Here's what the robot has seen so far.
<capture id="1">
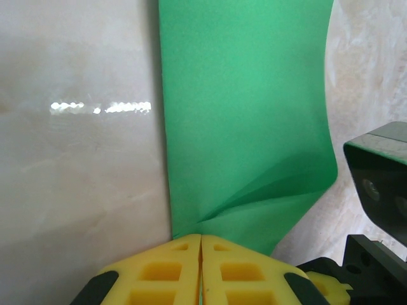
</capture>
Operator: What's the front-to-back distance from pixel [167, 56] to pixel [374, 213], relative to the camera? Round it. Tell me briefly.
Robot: Estimated 3 cm.
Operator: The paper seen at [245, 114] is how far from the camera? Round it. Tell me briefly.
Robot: 10 cm or so.
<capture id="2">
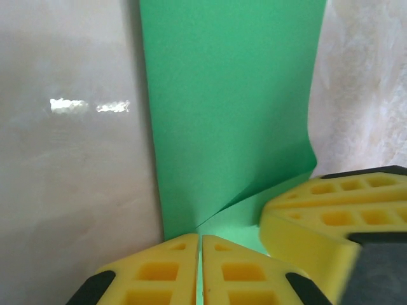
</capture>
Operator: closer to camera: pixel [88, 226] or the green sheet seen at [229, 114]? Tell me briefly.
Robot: Pixel [88, 226].
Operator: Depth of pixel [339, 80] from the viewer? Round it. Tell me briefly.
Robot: 15 cm from the camera.
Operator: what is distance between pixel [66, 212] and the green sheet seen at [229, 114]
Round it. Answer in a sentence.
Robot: I get 6 cm.
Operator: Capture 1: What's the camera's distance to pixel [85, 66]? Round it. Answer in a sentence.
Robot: It's 6 cm away.
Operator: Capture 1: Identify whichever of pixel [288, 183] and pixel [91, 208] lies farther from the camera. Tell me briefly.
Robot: Pixel [288, 183].
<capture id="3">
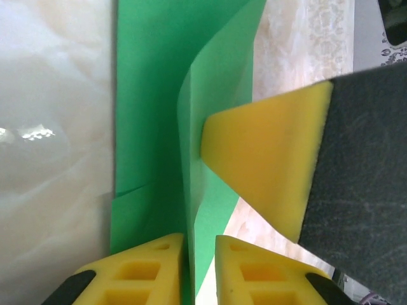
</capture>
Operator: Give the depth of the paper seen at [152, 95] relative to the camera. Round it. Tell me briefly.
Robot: Looks like 9 cm.
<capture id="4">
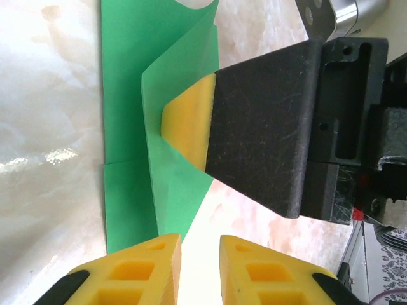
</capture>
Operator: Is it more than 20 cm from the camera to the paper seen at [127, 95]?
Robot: Nope
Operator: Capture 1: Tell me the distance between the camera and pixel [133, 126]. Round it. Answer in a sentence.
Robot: That's 7 cm.
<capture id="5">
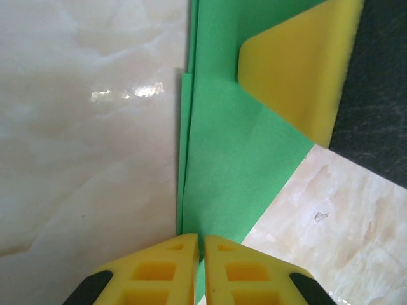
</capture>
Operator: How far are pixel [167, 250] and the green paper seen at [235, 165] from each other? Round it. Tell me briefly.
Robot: roughly 4 cm
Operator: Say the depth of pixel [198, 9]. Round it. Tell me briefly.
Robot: Estimated at 7 cm.
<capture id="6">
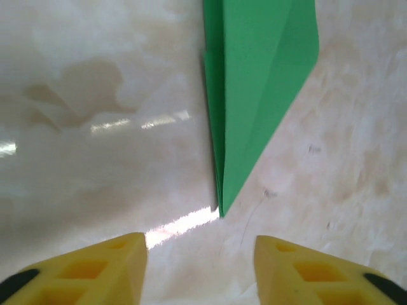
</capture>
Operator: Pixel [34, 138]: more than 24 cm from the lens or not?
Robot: Nope
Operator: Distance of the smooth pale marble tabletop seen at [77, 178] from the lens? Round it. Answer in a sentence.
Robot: The depth is 11 cm.
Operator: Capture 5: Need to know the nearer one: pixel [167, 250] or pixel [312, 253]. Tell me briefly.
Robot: Pixel [167, 250], it seems.
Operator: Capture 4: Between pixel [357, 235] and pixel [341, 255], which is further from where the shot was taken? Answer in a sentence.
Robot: Pixel [357, 235] is farther.
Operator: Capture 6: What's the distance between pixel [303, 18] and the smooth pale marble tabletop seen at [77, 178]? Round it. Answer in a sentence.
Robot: I'd say 17 cm.
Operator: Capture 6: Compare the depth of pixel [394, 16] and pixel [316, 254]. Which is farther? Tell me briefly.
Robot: Pixel [394, 16].
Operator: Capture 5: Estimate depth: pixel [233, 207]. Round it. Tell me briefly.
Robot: Around 10 cm.
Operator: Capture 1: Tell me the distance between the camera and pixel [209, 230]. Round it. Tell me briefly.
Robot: 10 cm or so.
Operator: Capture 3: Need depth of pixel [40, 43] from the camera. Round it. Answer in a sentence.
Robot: The camera is 6 cm from pixel [40, 43].
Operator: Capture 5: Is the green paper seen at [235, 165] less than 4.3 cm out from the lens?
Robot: Nope
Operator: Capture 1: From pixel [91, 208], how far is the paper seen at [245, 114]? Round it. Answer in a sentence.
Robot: They're about 6 cm apart.
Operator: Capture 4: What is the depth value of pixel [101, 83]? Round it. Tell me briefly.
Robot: Somewhere near 12 cm.
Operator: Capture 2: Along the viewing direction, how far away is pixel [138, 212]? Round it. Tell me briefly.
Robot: About 8 cm from the camera.
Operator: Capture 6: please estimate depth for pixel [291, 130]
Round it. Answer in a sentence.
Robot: Its depth is about 17 cm.
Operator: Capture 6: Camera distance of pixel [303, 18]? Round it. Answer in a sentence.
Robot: Its depth is about 17 cm.
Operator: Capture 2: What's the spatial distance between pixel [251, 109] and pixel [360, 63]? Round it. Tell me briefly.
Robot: Straight line: 11 cm.
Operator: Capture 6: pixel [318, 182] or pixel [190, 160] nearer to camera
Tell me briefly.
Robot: Pixel [190, 160], it seems.
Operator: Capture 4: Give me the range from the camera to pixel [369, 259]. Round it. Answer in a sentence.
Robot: Pixel [369, 259] sits about 63 cm away.
